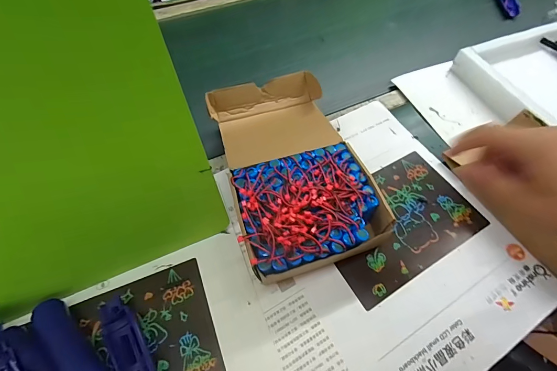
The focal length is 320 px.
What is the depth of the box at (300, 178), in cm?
43.2
